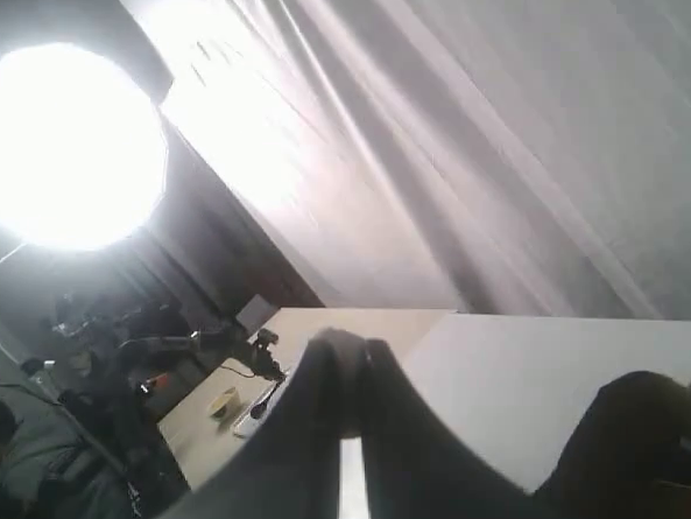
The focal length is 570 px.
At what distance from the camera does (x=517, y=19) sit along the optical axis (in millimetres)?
764

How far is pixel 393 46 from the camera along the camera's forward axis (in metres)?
1.00

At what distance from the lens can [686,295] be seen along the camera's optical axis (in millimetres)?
937

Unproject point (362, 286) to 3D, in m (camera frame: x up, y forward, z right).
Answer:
(-0.095, 2.054, 0.062)

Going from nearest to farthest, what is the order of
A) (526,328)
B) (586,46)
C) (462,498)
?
(462,498) < (586,46) < (526,328)

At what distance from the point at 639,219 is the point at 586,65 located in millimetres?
275

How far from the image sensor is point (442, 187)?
3.999 ft

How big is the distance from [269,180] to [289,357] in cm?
61.6

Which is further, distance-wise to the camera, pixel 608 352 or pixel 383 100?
pixel 383 100

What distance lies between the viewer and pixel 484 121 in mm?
966

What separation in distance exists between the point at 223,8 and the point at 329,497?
4.877 feet

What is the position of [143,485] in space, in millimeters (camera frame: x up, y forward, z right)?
(-548, 1427, -490)

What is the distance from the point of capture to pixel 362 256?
72.43 inches

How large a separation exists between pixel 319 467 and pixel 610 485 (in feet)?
1.09

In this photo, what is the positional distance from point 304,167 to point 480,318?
737 millimetres

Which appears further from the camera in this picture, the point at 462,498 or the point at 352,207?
the point at 352,207

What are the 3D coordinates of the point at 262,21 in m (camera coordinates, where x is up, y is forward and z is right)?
(0.541, 1.285, -0.188)

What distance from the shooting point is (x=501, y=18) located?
782mm

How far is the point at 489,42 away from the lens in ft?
2.72

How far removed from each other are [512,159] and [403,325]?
604 mm

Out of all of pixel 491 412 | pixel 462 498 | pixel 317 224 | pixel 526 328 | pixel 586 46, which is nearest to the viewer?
pixel 462 498

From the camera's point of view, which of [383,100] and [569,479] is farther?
[383,100]

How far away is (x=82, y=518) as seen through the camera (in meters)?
1.41
